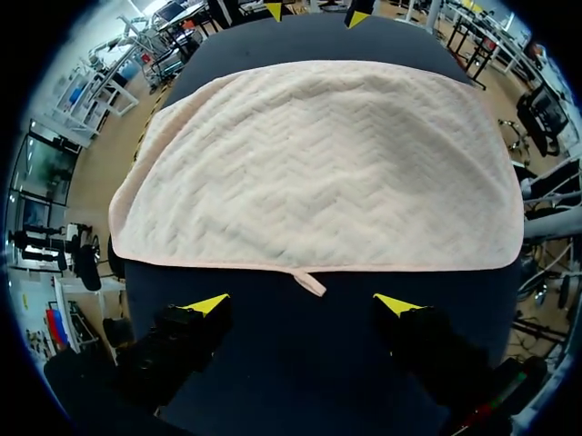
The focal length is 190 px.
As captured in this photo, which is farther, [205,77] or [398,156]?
[205,77]

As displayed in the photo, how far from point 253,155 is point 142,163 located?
205 mm

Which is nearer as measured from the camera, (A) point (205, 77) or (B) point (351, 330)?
(B) point (351, 330)

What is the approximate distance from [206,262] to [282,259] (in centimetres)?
9.0

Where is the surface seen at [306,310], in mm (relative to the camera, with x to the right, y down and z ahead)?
(9, 88, 185)

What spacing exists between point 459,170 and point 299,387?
337mm

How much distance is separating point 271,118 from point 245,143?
0.046 meters

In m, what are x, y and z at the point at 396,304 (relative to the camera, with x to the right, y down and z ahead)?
(0.052, 0.042, 0.086)

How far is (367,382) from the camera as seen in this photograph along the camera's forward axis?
0.527ft

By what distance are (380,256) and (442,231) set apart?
83 mm

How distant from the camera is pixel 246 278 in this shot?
7.77 inches

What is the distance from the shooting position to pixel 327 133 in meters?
0.204

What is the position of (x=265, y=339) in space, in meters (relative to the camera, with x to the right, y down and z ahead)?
(-0.037, 0.127, 0.185)

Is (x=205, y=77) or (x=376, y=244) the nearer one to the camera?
(x=376, y=244)

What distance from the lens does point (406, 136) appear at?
191 millimetres

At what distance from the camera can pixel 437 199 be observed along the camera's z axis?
178 mm

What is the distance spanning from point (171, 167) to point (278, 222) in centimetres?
18.7

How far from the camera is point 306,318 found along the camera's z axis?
0.602ft

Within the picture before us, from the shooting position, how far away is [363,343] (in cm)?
17.1

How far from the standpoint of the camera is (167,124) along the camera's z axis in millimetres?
235

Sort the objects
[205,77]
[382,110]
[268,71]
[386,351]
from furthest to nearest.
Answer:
[205,77], [268,71], [382,110], [386,351]

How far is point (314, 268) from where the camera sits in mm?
190

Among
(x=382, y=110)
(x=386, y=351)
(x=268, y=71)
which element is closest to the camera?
(x=386, y=351)
